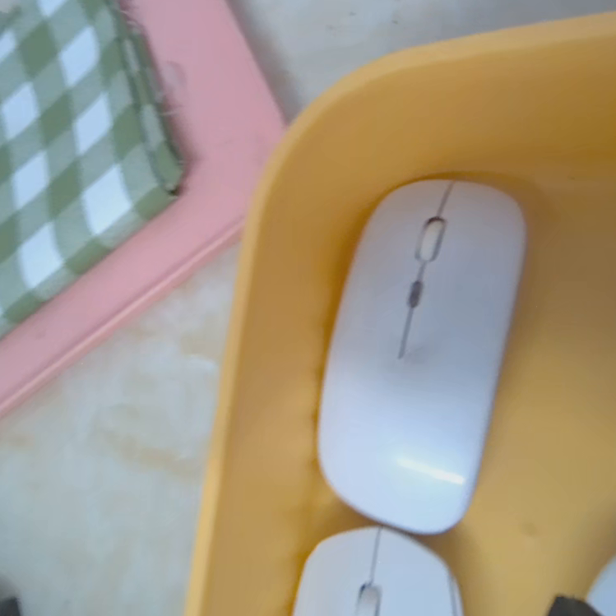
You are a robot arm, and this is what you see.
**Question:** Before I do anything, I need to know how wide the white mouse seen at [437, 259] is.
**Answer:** Around 2.1 in, I'd say.

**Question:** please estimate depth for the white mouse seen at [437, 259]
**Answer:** 6.8 in from the camera.

